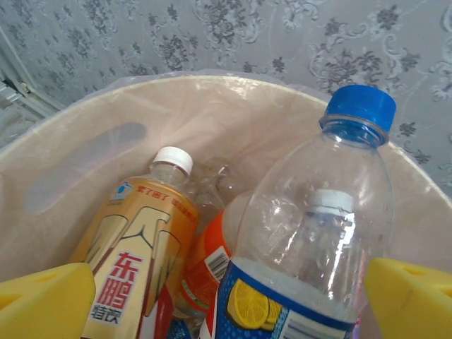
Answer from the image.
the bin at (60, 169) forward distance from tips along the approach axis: 7.7cm.
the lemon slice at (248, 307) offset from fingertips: Right 0.7cm, down 2.0cm, forward 0.3cm.
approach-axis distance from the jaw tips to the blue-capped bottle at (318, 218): 2.4cm.
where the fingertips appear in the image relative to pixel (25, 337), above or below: Above.
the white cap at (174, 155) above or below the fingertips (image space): Above.
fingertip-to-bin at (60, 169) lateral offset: Left 9.9cm.
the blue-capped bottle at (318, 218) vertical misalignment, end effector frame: Up 0.6cm.
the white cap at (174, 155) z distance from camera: 20.1cm.
